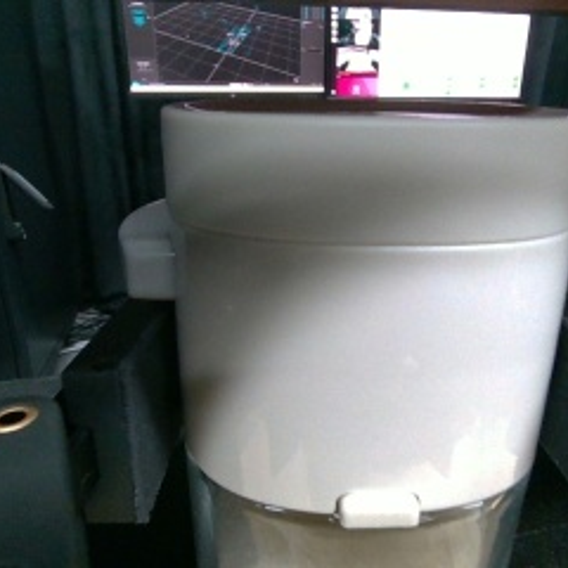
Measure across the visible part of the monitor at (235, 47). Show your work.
Physical span ≈ 58.8 cm
Endpoints: (128, 47), (323, 47)
Apparent span = 323 − 128 = 195 px
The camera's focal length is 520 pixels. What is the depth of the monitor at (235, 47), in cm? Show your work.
Distance = focal length × physical span ÷ apparent span = 520 × 58.8 ÷ 195 = 156.8 cm
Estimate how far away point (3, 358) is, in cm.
128.9
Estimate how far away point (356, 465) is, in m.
0.069
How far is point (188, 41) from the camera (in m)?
1.528
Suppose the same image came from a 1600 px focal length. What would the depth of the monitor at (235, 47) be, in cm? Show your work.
Distance = focal length × physical span ÷ apparent span = 1600 × 58.8 ÷ 195 = 482.5 cm
